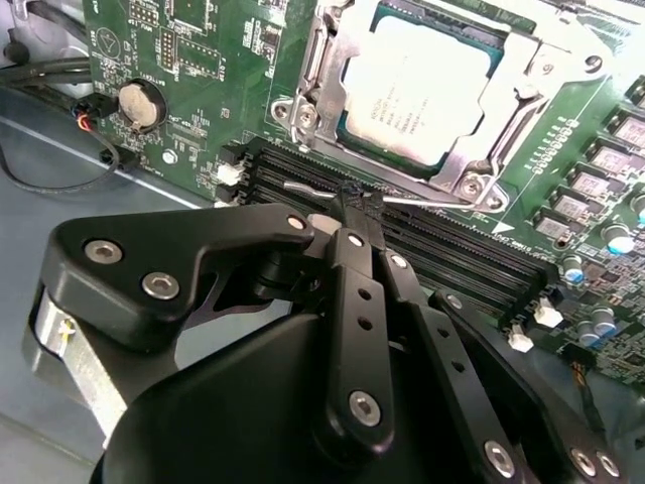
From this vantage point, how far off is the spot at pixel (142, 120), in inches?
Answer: 7.4 inches
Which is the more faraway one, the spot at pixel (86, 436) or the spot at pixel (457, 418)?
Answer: the spot at pixel (86, 436)
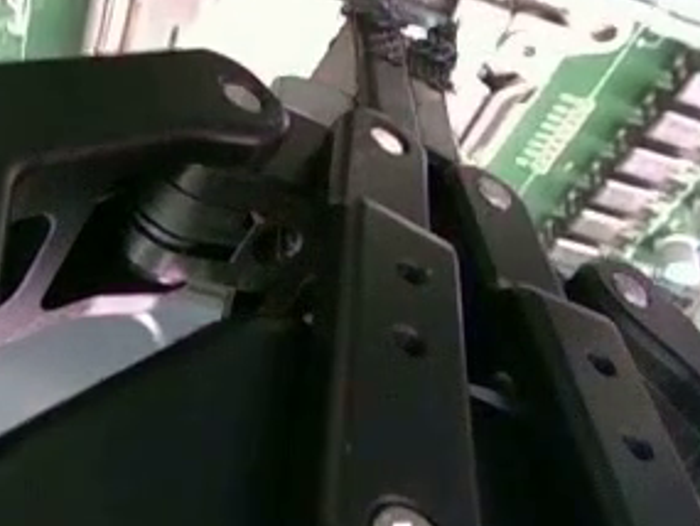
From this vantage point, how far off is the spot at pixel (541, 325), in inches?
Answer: 3.8 inches
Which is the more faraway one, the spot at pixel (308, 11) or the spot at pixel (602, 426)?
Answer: the spot at pixel (308, 11)
